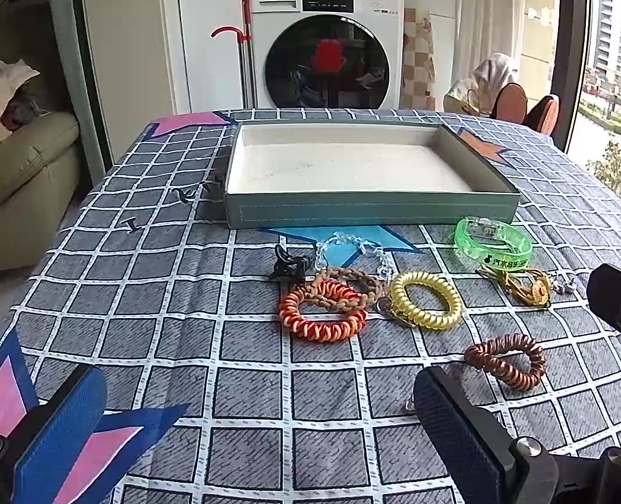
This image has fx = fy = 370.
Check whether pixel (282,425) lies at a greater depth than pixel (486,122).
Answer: nope
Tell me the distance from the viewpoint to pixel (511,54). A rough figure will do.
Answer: 1056 mm
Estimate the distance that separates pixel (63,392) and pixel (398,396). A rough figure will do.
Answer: 172 mm
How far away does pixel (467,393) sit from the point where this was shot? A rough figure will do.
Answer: 195 mm
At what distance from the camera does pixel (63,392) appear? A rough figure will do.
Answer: 76 mm
